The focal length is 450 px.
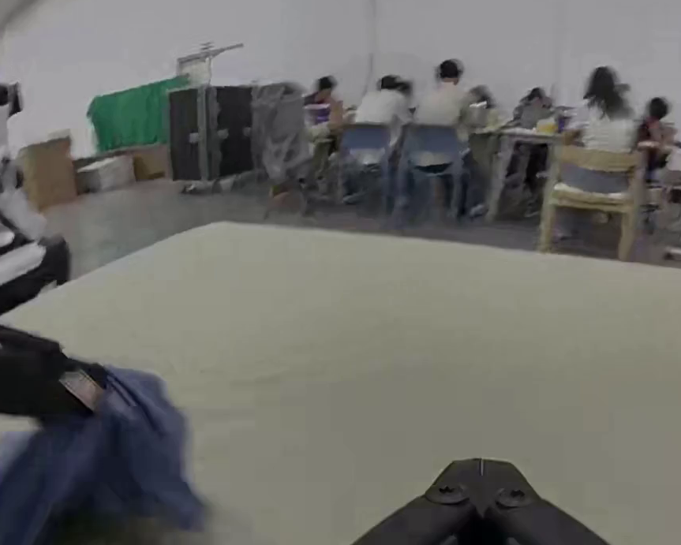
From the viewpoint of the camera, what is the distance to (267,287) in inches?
41.23

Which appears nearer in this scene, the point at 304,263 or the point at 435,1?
the point at 304,263

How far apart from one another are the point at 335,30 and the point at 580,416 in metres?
6.84

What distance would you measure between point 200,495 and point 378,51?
6.48 meters

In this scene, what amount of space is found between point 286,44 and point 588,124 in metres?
5.67

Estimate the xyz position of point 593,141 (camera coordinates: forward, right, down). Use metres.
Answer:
(2.290, 1.457, -0.806)

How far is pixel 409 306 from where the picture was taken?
89.0cm

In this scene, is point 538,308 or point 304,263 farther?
point 304,263

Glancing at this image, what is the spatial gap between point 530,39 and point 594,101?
3.36m

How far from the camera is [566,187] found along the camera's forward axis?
8.222 ft

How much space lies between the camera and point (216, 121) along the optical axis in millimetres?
5373

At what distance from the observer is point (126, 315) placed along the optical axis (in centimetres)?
94.9

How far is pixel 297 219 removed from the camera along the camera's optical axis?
3.96 m

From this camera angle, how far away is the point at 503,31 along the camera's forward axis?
503.8cm

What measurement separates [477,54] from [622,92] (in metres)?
3.50

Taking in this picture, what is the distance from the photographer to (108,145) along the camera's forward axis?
29.071 ft

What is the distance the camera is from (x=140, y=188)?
687.1 centimetres

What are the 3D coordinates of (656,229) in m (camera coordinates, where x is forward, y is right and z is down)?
(3.248, 2.742, -0.402)

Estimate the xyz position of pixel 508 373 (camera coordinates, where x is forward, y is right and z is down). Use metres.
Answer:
(0.632, 0.248, 0.154)

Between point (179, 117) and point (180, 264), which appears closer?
point (180, 264)

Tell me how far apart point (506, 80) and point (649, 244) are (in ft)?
10.92

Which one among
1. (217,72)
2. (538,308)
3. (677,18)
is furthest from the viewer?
(217,72)

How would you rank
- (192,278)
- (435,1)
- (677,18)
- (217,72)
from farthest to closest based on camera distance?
(217,72), (435,1), (677,18), (192,278)
